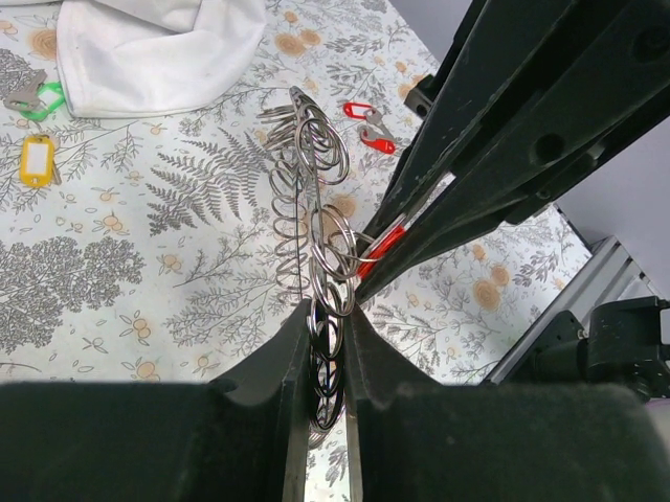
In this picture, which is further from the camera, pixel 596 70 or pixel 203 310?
pixel 203 310

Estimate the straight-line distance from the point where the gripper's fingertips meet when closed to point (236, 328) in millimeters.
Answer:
226

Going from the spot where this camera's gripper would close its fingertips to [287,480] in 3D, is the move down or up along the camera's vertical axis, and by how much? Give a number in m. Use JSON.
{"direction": "down", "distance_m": 0.020}

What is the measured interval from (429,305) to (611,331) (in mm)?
170

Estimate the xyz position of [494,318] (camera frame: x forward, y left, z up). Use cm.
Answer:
(47.8, -18.5, -7.3)

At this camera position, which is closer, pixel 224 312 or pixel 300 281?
pixel 224 312

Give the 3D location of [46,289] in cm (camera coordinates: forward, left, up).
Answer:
(30.8, 22.3, -2.5)

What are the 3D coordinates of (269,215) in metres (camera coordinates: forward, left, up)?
(0.413, 0.069, 0.041)

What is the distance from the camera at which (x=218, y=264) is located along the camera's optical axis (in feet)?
1.217

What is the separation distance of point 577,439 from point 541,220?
62.9 centimetres

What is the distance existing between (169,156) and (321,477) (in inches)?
12.76

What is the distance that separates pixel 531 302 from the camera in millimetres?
513

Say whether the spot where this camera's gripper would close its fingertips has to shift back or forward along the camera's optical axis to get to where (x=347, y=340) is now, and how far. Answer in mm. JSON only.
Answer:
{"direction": "back", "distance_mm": 40}

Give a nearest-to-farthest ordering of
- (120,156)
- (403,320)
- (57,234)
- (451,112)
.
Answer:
(451,112) → (57,234) → (120,156) → (403,320)

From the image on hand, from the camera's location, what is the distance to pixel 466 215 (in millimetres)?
133

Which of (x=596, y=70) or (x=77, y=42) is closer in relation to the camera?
(x=596, y=70)

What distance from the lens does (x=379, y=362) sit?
0.295 feet

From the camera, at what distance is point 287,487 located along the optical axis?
7.2 cm

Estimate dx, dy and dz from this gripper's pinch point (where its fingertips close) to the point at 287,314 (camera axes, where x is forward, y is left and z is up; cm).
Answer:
(23.0, 4.3, -3.5)

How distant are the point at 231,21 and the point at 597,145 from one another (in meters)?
0.443

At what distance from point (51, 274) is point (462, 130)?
1.071 feet

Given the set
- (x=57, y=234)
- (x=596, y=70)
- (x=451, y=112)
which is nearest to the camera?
(x=596, y=70)

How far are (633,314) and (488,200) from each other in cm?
32.7

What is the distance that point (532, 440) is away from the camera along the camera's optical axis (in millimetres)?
32

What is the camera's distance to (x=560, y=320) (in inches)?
19.96

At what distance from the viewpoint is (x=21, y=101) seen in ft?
1.173

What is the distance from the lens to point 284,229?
0.412 metres
